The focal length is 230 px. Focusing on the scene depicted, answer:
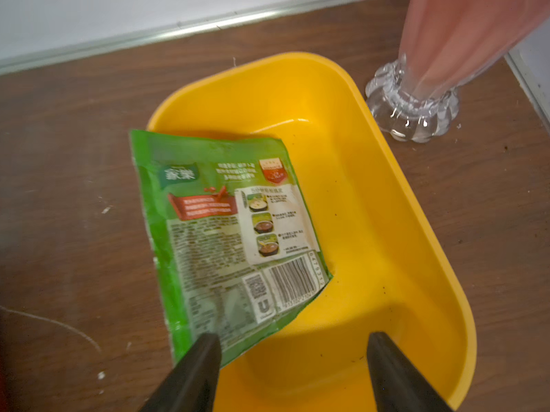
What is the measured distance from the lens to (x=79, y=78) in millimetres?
289

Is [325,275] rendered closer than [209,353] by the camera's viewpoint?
No

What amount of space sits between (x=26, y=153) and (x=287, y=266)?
308mm

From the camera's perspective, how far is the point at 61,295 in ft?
0.690

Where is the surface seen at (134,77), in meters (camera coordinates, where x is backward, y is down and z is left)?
(-0.285, -0.145, 0.170)

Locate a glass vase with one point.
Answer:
(414,103)

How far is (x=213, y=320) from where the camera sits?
0.133 metres

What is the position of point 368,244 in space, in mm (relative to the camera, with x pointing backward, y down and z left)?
(-205, 33, -84)

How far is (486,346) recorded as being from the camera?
0.596 feet

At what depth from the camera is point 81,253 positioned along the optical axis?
0.221 metres

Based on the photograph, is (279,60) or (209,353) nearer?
(209,353)

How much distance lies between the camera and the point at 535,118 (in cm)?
23.9

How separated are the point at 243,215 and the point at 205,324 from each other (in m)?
0.070

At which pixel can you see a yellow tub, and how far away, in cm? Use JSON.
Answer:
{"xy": [391, 232], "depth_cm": 18.4}

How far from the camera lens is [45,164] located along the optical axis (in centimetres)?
25.3

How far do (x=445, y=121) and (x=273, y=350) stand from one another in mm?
260

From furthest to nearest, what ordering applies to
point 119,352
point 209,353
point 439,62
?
point 119,352 > point 439,62 > point 209,353

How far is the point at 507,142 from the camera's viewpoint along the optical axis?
232 mm

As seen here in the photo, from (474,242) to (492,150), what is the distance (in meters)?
0.097
